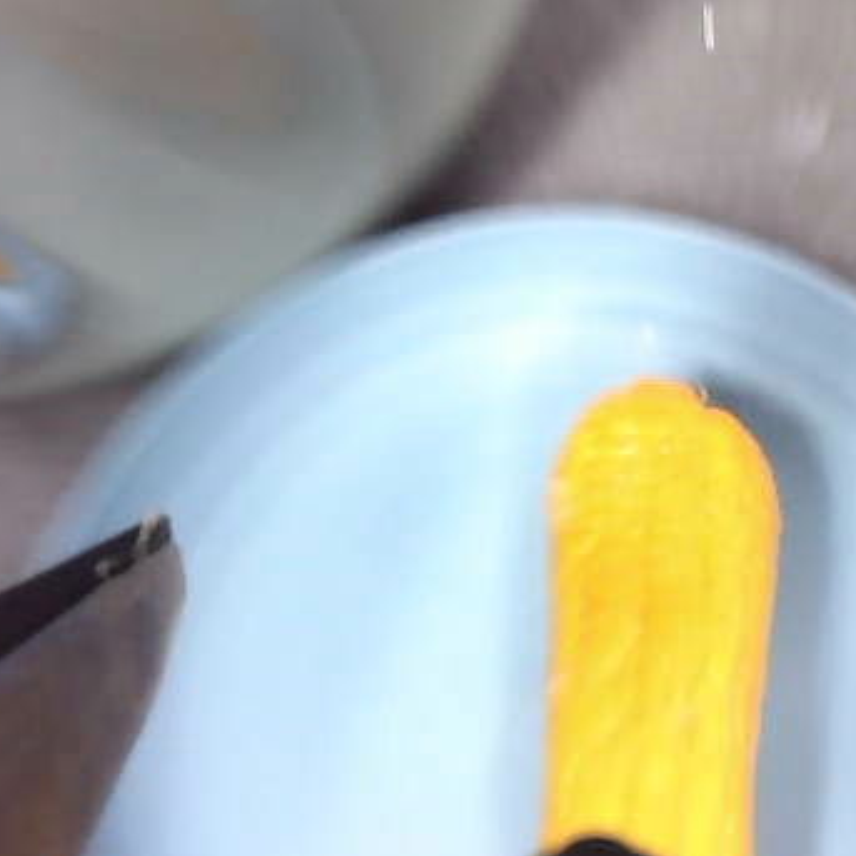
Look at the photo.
The corn at (x=660, y=607) lies ahead of the gripper tips, along the gripper axis, by 4.2 cm.
The plate at (x=335, y=562) lies ahead of the gripper tips, along the gripper axis, by 8.7 cm.
The side offset from the fingertips to the corn at (x=660, y=607) works out to 1.4 cm right.
For the TCP to aim directly at the plate at (x=335, y=562), the required in-plane correction is 5.1 cm left and 5.8 cm down.
The tool-frame vertical offset from the gripper line to the corn at (x=660, y=607) comes out to 3.8 cm down.
